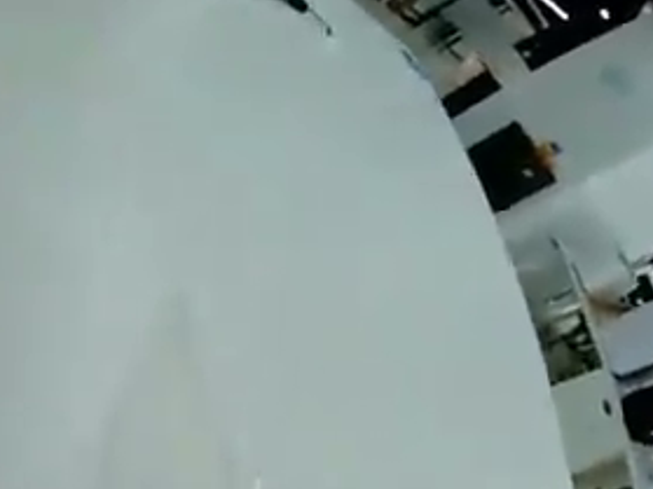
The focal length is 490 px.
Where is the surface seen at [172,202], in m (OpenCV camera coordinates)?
(-0.121, -0.038, 0.385)

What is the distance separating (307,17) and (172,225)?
2.639ft

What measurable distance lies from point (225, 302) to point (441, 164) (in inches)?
33.24

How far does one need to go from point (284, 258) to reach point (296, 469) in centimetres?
19.7

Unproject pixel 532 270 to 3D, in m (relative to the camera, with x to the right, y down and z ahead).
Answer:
(1.257, 0.094, 2.869)

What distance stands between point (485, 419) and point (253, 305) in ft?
1.339

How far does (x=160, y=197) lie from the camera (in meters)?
0.378

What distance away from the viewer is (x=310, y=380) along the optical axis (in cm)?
39.3

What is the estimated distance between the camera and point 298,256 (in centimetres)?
47.4

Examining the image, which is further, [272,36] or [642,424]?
[642,424]

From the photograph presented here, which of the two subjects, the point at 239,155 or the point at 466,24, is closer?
the point at 239,155

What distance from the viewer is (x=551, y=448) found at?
804mm

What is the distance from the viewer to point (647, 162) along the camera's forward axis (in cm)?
231.4

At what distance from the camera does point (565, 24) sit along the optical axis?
312.5 cm

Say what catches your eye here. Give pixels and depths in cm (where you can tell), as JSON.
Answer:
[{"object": "white table", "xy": [3, 384], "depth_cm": 21.0}, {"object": "clear plastic zip bag", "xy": [221, 478]}]

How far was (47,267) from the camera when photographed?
10.62 inches

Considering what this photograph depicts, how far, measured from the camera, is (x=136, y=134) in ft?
1.309

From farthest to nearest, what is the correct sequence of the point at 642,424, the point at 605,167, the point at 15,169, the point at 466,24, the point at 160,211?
the point at 466,24 → the point at 605,167 → the point at 642,424 → the point at 160,211 → the point at 15,169
